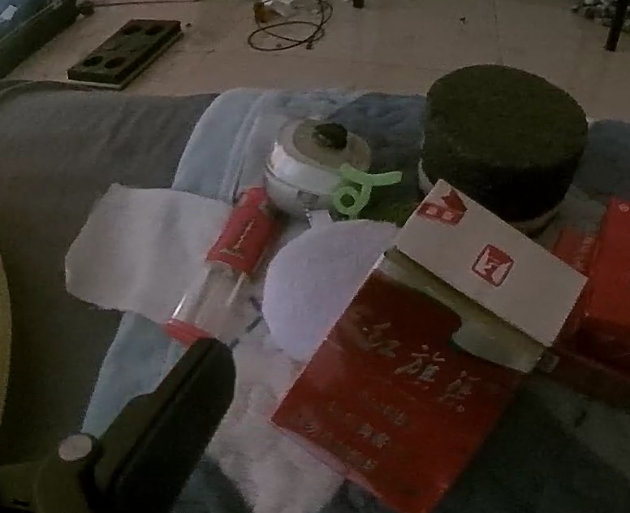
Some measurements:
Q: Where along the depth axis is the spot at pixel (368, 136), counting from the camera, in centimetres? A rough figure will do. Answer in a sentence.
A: The range from the camera to the spot at pixel (368, 136) is 25 cm.
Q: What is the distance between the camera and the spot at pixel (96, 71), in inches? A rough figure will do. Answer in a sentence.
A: Relative to the camera, the spot at pixel (96, 71) sits at a depth of 46 in.
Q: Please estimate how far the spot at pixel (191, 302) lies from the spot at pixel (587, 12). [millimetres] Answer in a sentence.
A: Measured in 3D, the distance from the spot at pixel (191, 302) to the spot at pixel (587, 12) is 1773 mm.
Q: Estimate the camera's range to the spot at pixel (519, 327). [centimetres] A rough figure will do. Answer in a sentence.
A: Seen from the camera, the spot at pixel (519, 327) lies at a depth of 14 cm.
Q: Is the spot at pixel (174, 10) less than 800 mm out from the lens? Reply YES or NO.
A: NO.
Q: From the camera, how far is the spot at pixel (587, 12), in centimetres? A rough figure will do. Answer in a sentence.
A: Relative to the camera, the spot at pixel (587, 12) sits at a depth of 139 cm.
